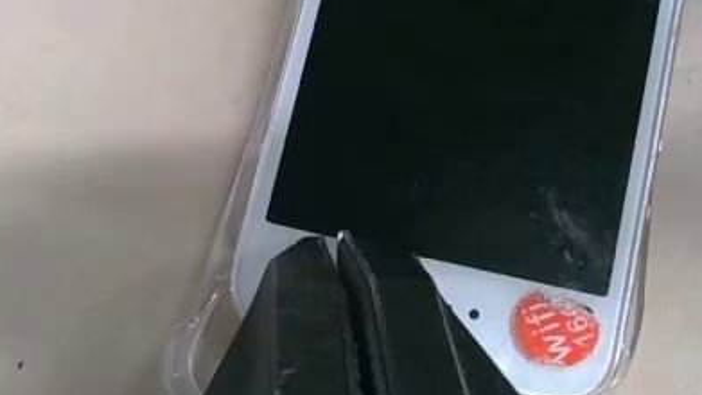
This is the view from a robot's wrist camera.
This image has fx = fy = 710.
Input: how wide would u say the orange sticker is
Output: ~11 millimetres.
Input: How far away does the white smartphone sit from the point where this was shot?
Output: ~103 millimetres.
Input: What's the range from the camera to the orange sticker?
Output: ~95 millimetres.
